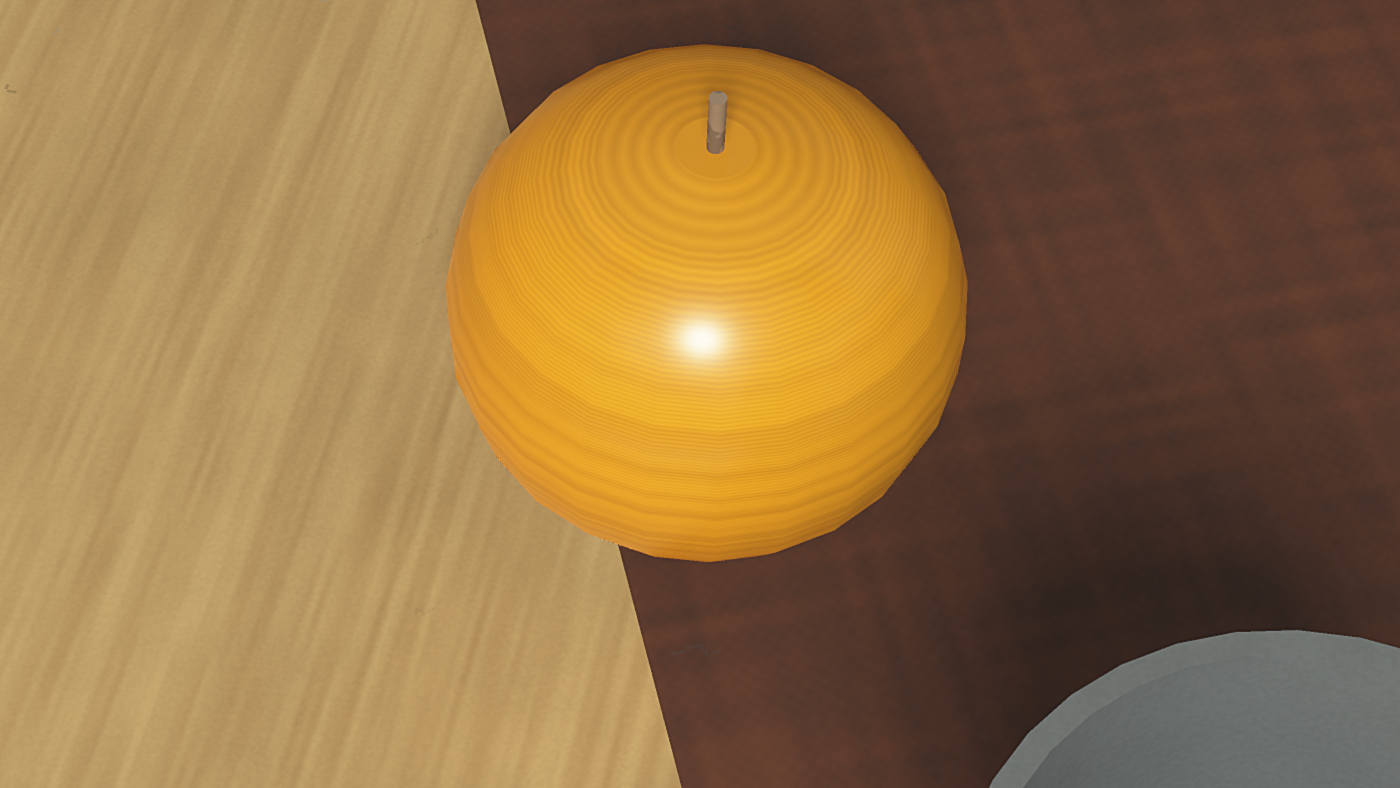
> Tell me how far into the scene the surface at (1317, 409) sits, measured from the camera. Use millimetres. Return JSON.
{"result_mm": 408}
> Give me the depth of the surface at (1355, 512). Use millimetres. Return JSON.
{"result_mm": 397}
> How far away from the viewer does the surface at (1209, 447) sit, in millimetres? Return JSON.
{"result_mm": 403}
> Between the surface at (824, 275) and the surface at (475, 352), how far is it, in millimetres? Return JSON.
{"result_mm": 52}
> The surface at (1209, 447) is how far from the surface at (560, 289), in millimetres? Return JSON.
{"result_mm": 122}
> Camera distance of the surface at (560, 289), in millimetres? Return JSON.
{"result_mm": 340}
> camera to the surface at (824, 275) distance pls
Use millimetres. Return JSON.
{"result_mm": 338}
